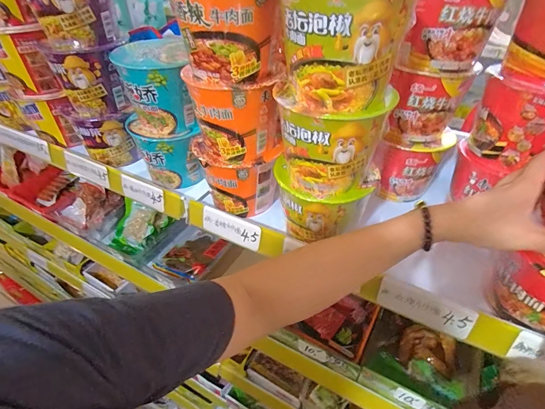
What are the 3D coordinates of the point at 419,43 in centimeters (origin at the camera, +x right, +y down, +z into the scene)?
(18.4, -20.1, 41.4)

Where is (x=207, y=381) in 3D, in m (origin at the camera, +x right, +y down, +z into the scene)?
(-0.218, 0.592, 1.109)

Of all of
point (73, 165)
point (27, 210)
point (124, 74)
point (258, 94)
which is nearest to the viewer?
point (258, 94)

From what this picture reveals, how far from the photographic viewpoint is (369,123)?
0.330m

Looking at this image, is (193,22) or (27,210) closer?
(193,22)

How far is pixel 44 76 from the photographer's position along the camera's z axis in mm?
567

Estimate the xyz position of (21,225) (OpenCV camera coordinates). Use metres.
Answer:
(-0.879, 0.075, 1.160)

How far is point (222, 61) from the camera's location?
1.203ft

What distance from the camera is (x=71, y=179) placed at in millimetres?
952

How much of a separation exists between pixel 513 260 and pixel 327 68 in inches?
10.88

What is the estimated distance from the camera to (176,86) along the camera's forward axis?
0.454 m

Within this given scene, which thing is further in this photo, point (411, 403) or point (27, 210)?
point (27, 210)

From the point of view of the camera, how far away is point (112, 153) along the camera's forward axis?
59.3cm

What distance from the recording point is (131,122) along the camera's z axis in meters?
0.528

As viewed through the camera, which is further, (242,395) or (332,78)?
(242,395)

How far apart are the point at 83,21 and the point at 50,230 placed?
689 millimetres

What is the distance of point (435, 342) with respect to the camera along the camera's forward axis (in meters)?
0.642

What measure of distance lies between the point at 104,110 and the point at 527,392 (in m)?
0.646

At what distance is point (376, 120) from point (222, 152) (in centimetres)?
20.6

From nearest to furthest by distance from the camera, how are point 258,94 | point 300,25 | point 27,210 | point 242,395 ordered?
1. point 300,25
2. point 258,94
3. point 27,210
4. point 242,395

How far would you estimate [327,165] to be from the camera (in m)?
0.366

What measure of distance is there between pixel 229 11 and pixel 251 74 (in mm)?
73

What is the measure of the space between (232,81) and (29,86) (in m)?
0.430
